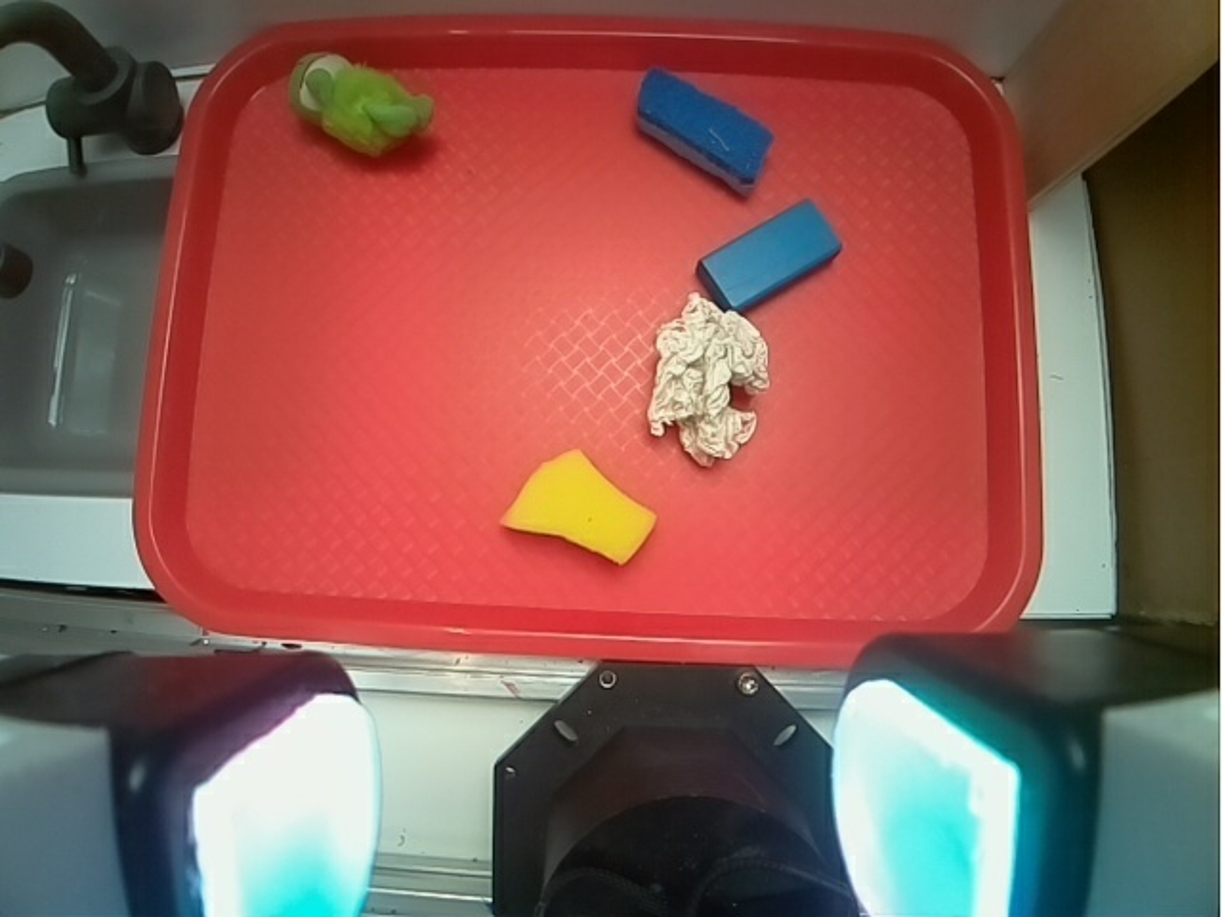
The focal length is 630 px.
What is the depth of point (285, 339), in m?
0.30
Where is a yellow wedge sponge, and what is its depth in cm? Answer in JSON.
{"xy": [577, 505], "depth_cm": 27.0}
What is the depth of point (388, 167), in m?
0.31
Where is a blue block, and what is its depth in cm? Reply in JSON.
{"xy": [768, 255], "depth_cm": 28.9}
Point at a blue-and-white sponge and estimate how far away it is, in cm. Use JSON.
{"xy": [705, 128], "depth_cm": 29.3}
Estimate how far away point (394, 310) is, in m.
0.30
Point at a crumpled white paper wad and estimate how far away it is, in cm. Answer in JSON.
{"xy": [707, 375], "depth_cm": 26.4}
